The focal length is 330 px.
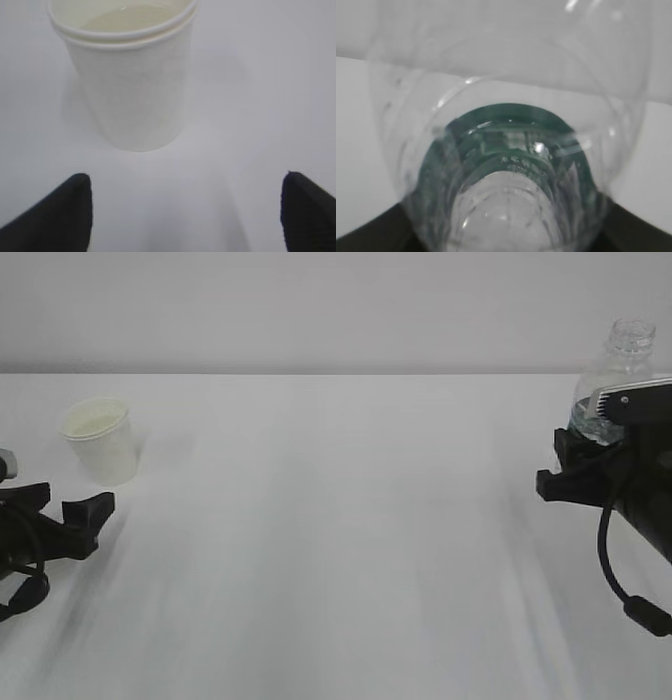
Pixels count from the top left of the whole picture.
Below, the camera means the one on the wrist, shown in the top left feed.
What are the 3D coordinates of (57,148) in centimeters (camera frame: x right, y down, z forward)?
(-6.7, 1.3, 20.6)

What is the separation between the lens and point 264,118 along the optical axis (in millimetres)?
218

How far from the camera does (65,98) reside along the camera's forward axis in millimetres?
237

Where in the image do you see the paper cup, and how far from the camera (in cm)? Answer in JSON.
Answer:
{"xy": [126, 59], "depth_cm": 14.1}

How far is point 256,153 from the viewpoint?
0.20m

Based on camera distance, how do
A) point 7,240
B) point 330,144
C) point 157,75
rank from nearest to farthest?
point 7,240 < point 157,75 < point 330,144

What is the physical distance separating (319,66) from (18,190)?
0.22m

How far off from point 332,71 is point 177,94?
0.14m

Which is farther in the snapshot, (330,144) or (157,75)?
(330,144)

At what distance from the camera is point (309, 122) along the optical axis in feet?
0.70

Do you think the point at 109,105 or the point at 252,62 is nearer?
the point at 109,105

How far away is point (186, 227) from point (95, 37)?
9.9 centimetres

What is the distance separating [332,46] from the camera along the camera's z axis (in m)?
0.27

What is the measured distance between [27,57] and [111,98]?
0.478ft

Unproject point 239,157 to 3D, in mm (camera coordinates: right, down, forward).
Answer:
(42, 19, 196)

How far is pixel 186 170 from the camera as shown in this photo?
191 mm

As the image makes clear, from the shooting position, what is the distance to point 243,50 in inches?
10.80

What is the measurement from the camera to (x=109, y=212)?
17.5cm
